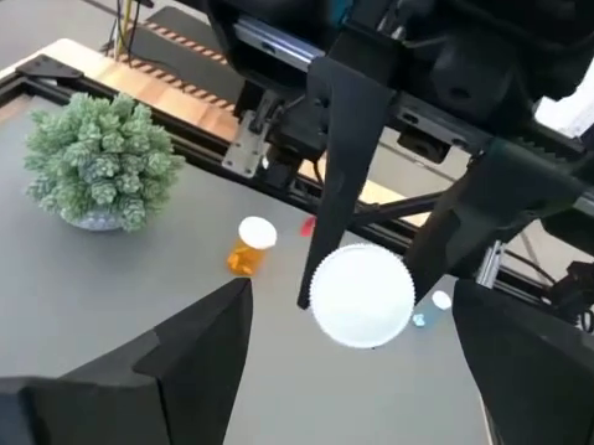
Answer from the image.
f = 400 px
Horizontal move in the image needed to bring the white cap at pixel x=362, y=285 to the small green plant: left.
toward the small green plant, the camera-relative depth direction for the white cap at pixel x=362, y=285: farther
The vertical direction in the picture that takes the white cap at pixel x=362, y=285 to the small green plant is up.
